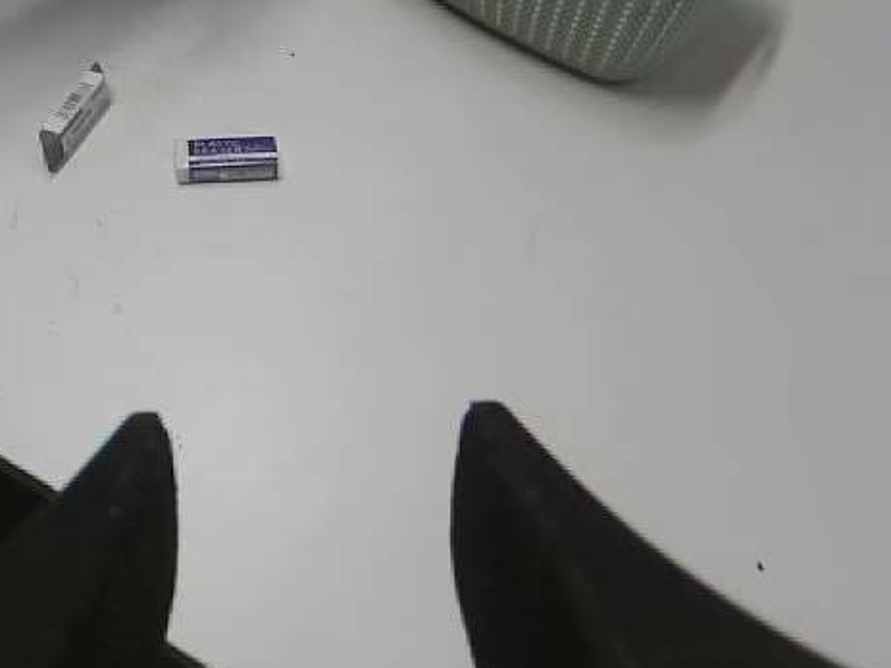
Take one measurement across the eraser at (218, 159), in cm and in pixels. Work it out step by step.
Actual size ≈ 4.9 cm
Opposite edges: (175, 162), (281, 157)
Size in pixels = √((281 - 175)² + (162 - 157)²) = 106 px
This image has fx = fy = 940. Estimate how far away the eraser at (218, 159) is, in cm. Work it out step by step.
Depth = focal length × actual size / size in pixels = 940 × 4.9 / 106 = 43.5 cm
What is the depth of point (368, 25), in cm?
52.0
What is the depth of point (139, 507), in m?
0.097
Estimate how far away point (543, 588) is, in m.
0.086
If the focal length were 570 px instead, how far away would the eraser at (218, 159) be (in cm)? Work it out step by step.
Depth = focal length × actual size / size in pixels = 570 × 4.9 / 106 = 26.3 cm
